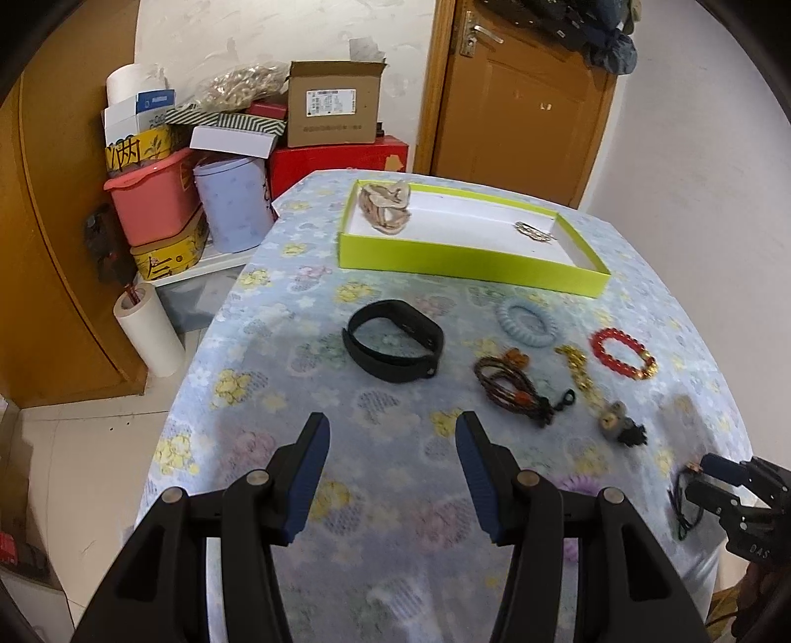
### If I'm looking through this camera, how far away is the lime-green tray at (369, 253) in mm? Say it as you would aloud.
two hundred forty-five millimetres

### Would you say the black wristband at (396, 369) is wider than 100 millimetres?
nope

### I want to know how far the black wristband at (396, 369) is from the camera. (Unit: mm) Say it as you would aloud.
one hundred seventy-five millimetres

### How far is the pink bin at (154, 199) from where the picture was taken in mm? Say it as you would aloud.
five hundred one millimetres

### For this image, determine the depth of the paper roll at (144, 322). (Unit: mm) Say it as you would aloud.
five hundred sixty-seven millimetres

